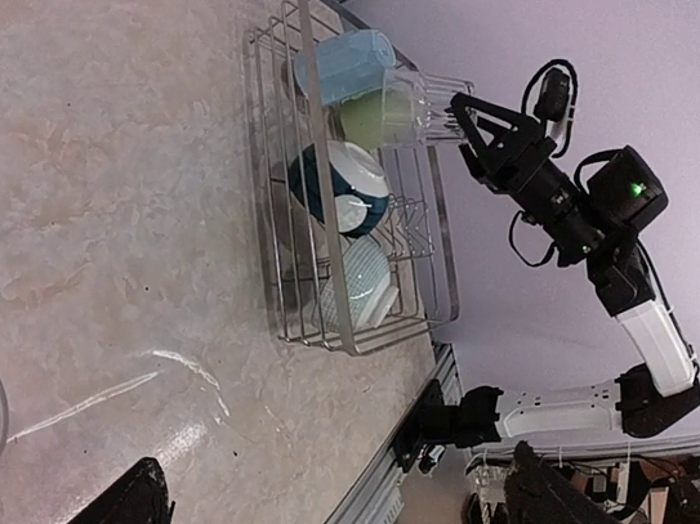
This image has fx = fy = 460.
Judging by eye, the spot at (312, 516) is 482 millimeters from the camera.
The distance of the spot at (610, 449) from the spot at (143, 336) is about 919 millimeters.
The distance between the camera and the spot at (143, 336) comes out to 343 millimeters.
